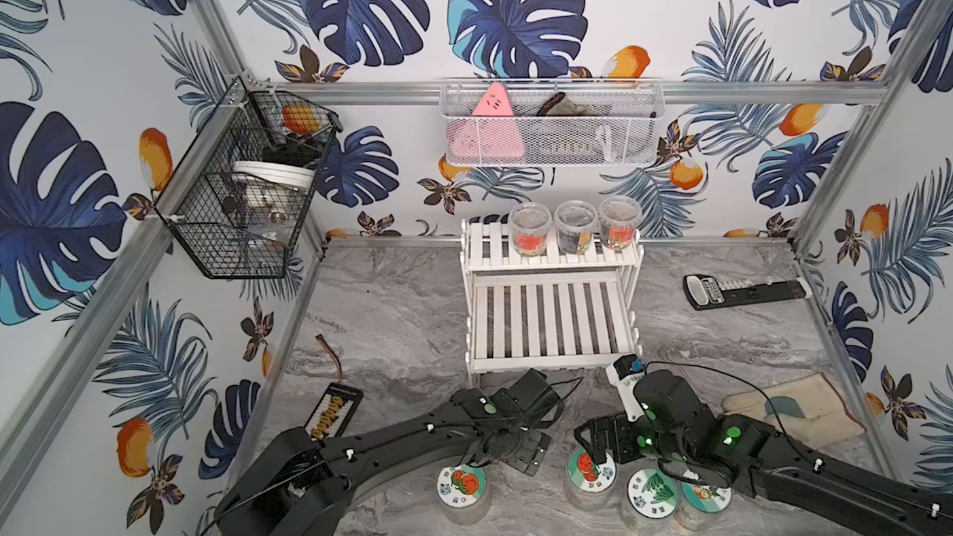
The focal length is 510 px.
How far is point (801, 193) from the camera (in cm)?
118.4
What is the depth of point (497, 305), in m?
0.956
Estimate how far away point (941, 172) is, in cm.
84.5
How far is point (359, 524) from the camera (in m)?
0.835
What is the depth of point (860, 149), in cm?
102.6
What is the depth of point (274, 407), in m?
0.988
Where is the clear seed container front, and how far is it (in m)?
(529, 222), 0.795 m
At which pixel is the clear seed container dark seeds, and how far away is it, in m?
(576, 219), 0.801 m
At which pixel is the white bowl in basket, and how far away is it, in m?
(285, 175), 0.813 m
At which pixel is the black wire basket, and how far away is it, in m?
(234, 209), 0.944 m
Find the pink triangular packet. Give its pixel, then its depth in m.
(491, 132), 0.962 m
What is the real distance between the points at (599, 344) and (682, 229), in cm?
51.7
